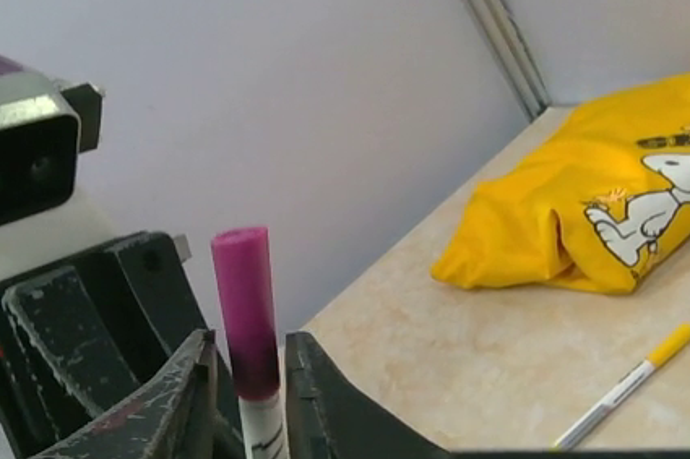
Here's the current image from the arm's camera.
Prompt: how much to nudge the hand left or right for the yellow cap at <685, 333>
A) right: 12.1 inches B) left: 12.1 inches
Response: A) right: 12.1 inches

Prompt: find the forward offset of the yellow cap at <685, 333> from the fingertips along the gripper's axis
A) 1.0 inches B) 1.9 inches C) 3.6 inches D) 6.8 inches
Response: D) 6.8 inches

Prompt: The purple cap at <242, 248> closer than 0.6 inches to the fingertips?
A) Yes B) No
Response: B) No

